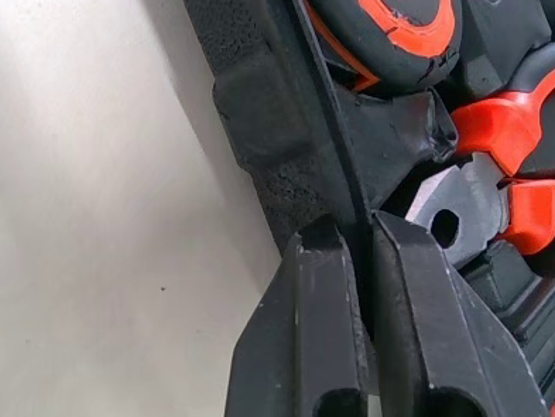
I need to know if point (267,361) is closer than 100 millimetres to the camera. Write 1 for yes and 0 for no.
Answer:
1
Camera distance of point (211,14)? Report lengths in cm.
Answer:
10.3
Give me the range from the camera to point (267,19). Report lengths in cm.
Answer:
9.4
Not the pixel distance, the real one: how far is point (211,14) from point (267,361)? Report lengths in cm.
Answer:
6.7
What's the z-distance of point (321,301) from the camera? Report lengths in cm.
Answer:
7.1
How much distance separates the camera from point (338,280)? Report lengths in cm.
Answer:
7.5
